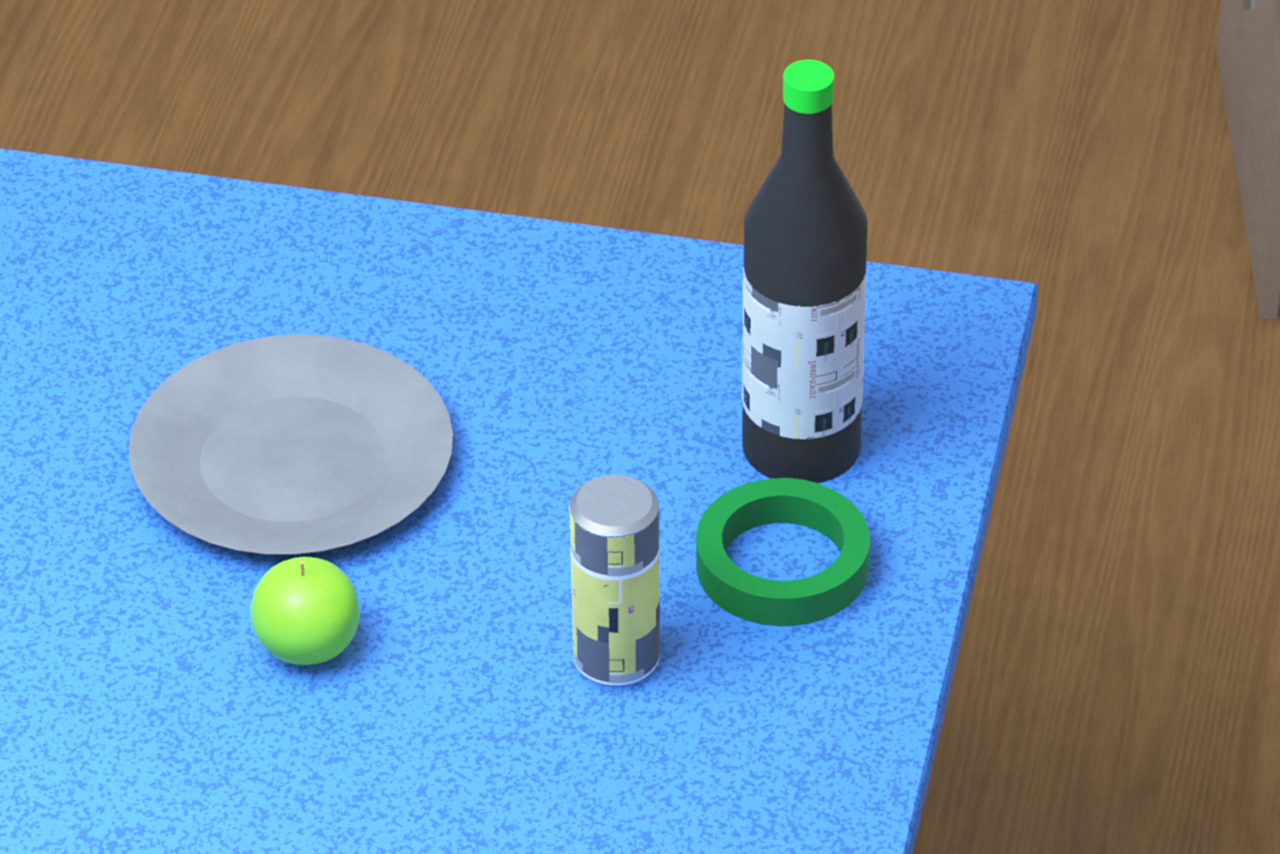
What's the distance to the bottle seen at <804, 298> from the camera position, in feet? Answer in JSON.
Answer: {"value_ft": 10.3}
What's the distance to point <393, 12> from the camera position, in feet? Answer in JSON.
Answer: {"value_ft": 15.1}
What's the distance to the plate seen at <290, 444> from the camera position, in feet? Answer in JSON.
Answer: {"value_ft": 10.7}
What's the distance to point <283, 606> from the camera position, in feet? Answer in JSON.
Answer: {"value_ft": 10.1}
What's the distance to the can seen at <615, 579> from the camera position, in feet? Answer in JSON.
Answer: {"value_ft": 10.0}
